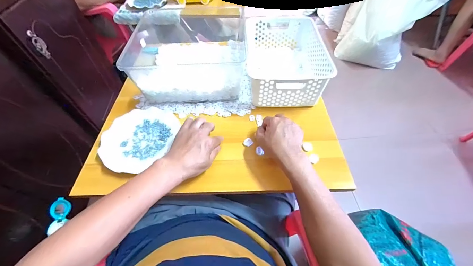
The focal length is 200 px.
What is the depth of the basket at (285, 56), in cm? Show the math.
Edge pixels: (245, 66), (335, 66)
Real span ≈ 26.3 cm
Span in the image = 335 − 245 = 90 px
Distance from the camera = focal length × real span ÷ span in the image = 200 × 26.3 ÷ 90 = 58.4 cm
